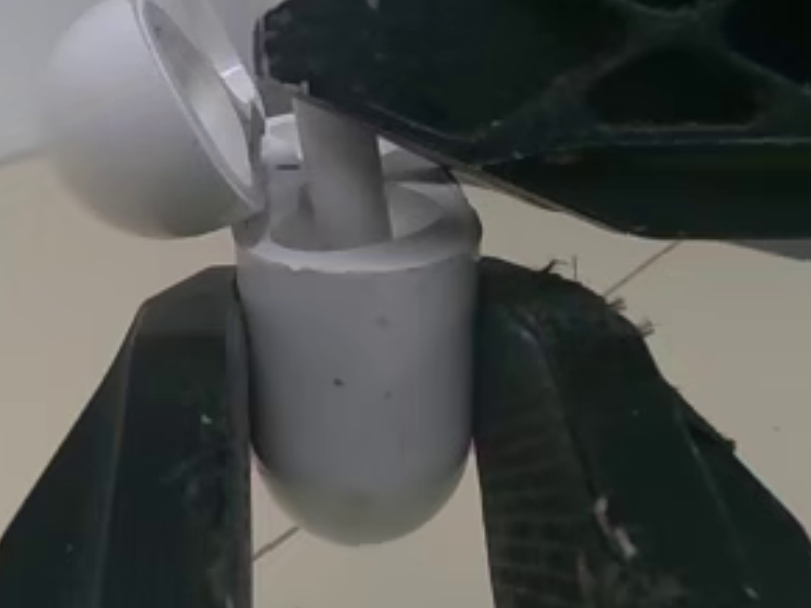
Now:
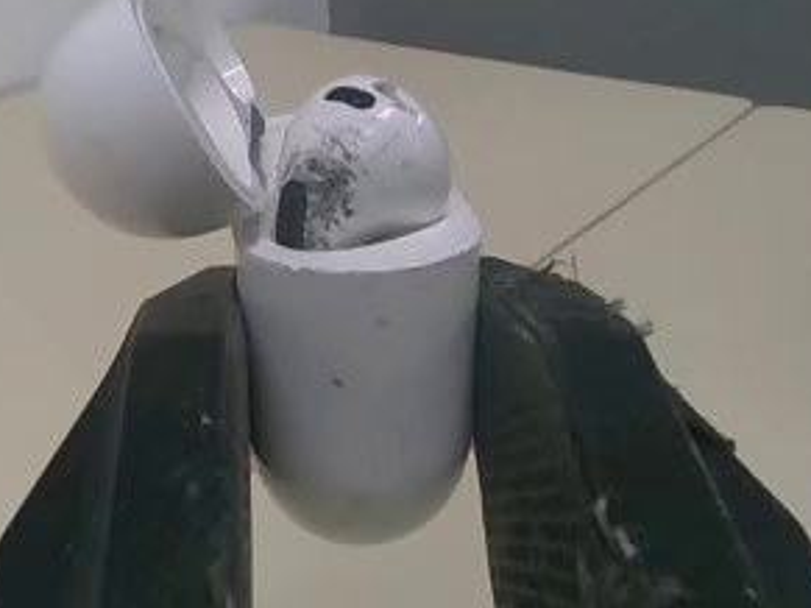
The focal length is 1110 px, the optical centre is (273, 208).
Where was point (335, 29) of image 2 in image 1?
hidden
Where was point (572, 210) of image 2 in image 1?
hidden
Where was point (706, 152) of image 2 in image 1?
[634, 278]
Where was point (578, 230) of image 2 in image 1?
hidden
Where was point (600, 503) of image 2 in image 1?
on the gripper
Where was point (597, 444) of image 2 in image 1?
on the gripper
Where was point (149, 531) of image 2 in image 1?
on the gripper
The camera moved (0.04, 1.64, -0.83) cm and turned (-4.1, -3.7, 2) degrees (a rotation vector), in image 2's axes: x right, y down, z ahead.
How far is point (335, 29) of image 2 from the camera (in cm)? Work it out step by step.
In image 1: hidden, so can't triangulate
Estimated depth ≈ 93.1 cm
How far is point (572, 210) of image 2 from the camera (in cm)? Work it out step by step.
In image 1: hidden, so can't triangulate
Estimated depth ≈ 48.4 cm
